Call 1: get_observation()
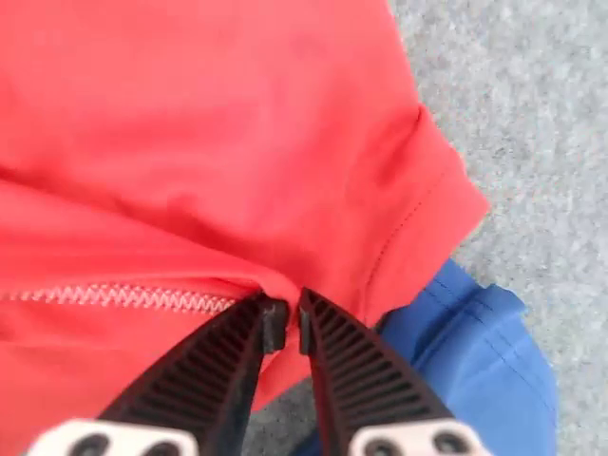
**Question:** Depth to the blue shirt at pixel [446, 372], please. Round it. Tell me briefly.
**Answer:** About 7 inches.

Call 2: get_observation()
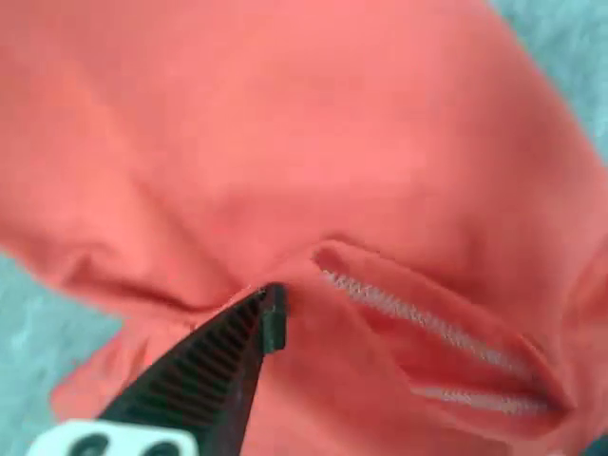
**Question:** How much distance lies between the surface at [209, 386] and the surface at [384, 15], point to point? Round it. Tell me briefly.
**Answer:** approx 5 inches

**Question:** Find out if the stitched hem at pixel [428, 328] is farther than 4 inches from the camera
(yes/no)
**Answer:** Yes

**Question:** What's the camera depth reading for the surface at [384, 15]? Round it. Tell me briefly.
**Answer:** Close to 5 inches.

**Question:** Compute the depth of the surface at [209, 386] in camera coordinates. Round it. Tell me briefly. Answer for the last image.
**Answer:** Its depth is about 4 inches.

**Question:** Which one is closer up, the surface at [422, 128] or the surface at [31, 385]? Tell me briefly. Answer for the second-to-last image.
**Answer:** The surface at [31, 385] is the nearer one.

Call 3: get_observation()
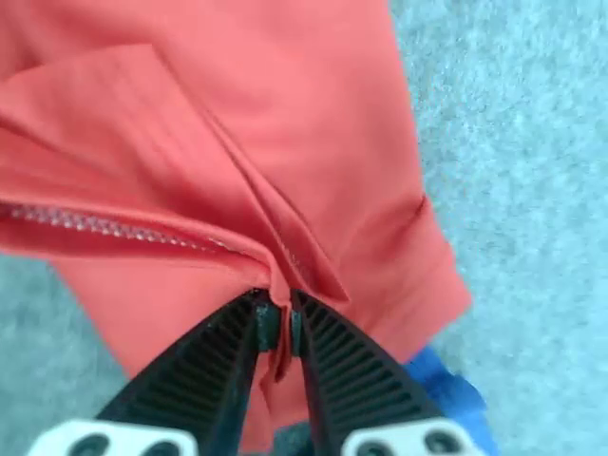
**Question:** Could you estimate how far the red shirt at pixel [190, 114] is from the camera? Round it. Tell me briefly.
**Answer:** Depth: 5 inches.

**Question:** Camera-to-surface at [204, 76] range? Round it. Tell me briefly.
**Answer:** 5 inches.

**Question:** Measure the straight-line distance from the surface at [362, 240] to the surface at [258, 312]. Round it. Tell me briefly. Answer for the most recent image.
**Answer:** Around 2 inches.

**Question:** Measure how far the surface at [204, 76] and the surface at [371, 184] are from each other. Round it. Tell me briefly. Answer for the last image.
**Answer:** Best guess: 3 inches.

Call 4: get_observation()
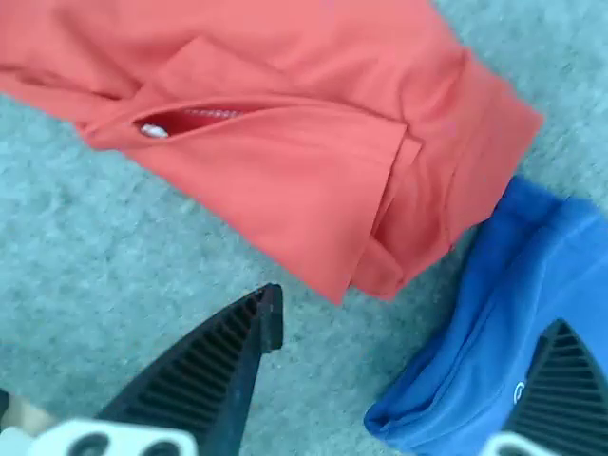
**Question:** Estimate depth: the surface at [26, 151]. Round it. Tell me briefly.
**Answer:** Roughly 7 inches.

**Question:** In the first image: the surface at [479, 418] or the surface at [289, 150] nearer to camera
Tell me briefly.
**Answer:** The surface at [289, 150], I think.

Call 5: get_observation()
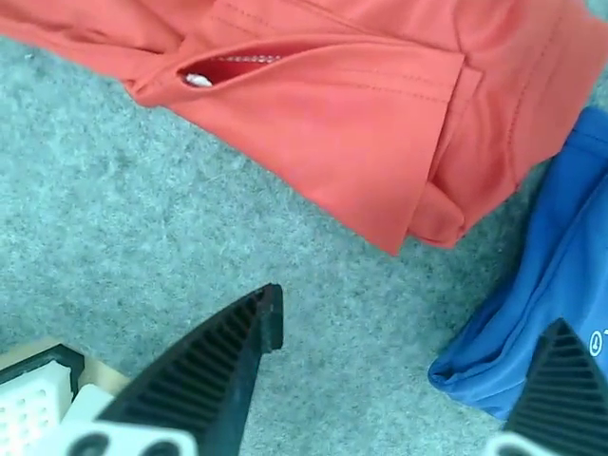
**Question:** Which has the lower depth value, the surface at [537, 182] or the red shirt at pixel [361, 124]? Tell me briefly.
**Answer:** It's the red shirt at pixel [361, 124].

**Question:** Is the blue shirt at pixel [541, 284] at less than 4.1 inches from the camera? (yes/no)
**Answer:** No

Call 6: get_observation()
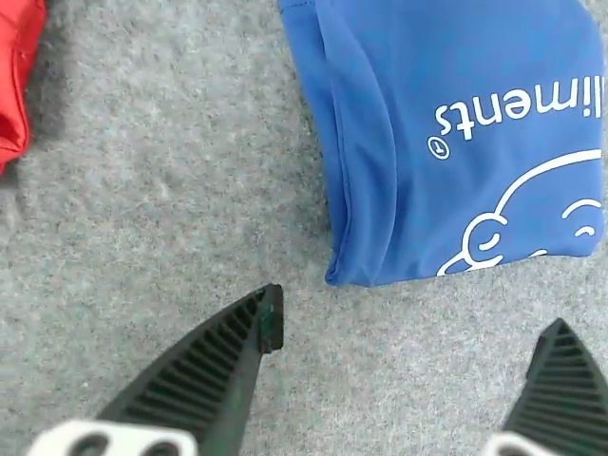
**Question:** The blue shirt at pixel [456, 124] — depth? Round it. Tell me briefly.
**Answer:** Somewhere near 8 inches.

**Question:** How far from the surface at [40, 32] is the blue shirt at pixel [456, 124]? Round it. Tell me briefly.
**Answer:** My estimate is 7 inches.

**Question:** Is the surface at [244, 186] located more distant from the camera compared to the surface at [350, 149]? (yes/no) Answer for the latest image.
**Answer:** Yes

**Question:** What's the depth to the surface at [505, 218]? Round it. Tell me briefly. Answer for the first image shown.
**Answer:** Close to 9 inches.

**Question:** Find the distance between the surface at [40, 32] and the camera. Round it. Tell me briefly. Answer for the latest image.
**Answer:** About 7 inches.

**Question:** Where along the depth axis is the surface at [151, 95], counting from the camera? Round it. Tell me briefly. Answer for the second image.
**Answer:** Roughly 5 inches from the viewpoint.

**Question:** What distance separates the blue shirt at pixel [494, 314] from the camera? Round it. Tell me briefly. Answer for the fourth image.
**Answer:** Maybe 8 inches.

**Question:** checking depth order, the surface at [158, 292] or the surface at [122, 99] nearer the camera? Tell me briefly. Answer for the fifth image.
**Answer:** It's the surface at [122, 99].

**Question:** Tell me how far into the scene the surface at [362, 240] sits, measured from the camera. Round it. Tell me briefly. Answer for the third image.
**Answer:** It's 6 inches away.

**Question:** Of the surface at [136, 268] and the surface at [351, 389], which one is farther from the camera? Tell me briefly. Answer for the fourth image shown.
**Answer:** The surface at [351, 389] is the farther one.

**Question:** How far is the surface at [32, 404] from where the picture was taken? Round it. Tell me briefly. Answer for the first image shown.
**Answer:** Roughly 5 inches from the viewpoint.

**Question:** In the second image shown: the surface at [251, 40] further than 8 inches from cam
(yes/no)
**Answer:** No

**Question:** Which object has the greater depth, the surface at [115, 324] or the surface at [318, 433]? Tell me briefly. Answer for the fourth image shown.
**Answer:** It's the surface at [318, 433].

